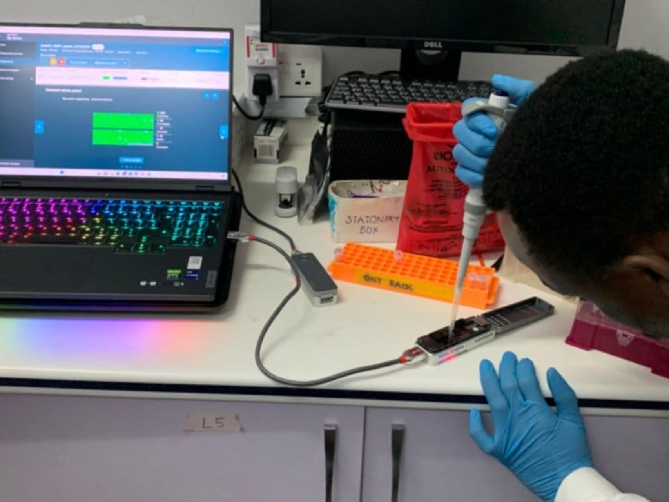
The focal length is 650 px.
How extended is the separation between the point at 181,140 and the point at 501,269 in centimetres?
49

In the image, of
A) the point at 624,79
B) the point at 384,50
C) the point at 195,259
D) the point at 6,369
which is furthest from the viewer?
the point at 384,50

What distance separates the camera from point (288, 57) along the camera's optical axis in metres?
1.22

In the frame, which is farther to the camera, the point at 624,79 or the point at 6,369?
the point at 6,369

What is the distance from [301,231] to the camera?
3.26 ft

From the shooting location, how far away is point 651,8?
1.20 meters

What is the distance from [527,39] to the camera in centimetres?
104

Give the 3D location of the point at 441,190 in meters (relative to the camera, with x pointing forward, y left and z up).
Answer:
(0.90, -0.15, 0.08)

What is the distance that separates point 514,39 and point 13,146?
779mm

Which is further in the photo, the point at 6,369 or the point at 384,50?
the point at 384,50

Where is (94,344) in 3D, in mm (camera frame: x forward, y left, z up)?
(727, 269, -105)

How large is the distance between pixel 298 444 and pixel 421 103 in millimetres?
488

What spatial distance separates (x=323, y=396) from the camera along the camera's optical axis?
0.70 metres

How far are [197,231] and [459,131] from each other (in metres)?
0.36

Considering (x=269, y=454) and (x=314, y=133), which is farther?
(x=314, y=133)

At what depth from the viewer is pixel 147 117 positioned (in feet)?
3.08

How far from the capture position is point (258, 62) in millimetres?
1198

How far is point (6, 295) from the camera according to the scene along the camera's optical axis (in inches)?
29.6

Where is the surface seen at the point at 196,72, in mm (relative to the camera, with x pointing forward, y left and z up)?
(934, 199, 256)

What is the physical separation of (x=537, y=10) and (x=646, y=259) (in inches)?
25.2

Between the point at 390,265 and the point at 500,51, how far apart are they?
1.39 feet

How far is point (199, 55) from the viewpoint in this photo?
0.93 m

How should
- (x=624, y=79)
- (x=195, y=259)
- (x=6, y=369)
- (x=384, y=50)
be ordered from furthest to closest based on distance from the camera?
1. (x=384, y=50)
2. (x=195, y=259)
3. (x=6, y=369)
4. (x=624, y=79)
